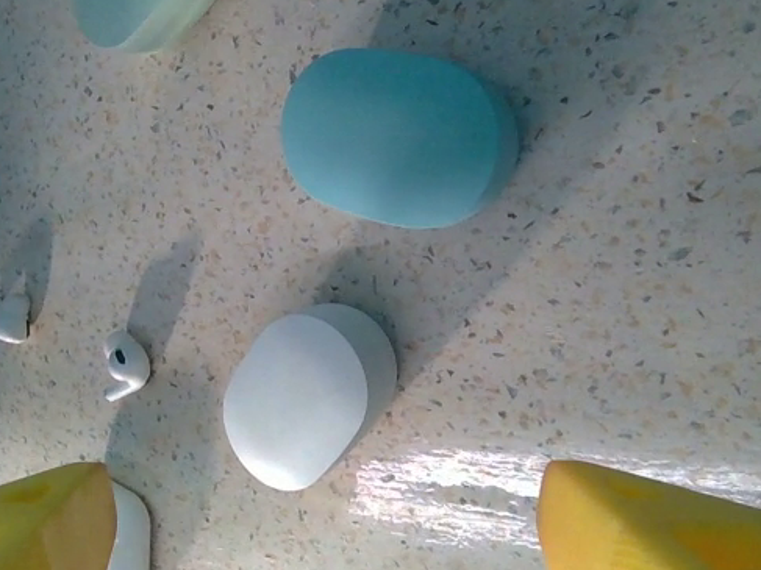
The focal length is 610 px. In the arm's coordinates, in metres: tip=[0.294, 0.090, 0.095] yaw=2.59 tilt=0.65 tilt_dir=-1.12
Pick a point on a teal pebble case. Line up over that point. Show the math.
Teal pebble case: at (400, 136)
Where the gripper would land: (495, 360)
Error right in the image ~ -0.016 m
Error up in the image ~ 0.058 m
Image right, in the arm's axes = (cos(yaw), sin(yaw)) = (cos(2.59), sin(2.59)) = (-0.852, 0.524)
Image up, in the arm's axes = (-sin(yaw), cos(yaw)) = (-0.524, -0.852)
Move = error right * image right + error up * image up = -0.016 * (-0.852, 0.524) + 0.058 * (-0.524, -0.852) = (-0.017, -0.058) m
Target = tip + move = (0.294, 0.090) + (-0.017, -0.058) = (0.277, 0.032) m
Distance to move = sqrt((-0.017)**2 + (-0.058)**2) = 0.060 m
Lined up before moving (within 0.02 m)? 0.060 >= 0.02, so no
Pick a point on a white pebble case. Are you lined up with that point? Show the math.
White pebble case: at (307, 399)
Where the gripper would land: (495, 360)
Error right in the image ~ -0.044 m
Error up in the image ~ -0.011 m
Image right, in the arm's axes = (cos(yaw), sin(yaw)) = (cos(2.59), sin(2.59)) = (-0.852, 0.524)
Image up, in the arm's axes = (-sin(yaw), cos(yaw)) = (-0.524, -0.852)
Move = error right * image right + error up * image up = -0.044 * (-0.852, 0.524) + (-0.011) * (-0.524, -0.852) = (0.043, -0.014) m
Target = tip + move = (0.294, 0.090) + (0.043, -0.014) = (0.337, 0.076) m
Distance to move = sqrt(0.043**2 + (-0.014)**2) = 0.045 m
Lined up (within 0.02 m)? 0.045 >= 0.02, so no
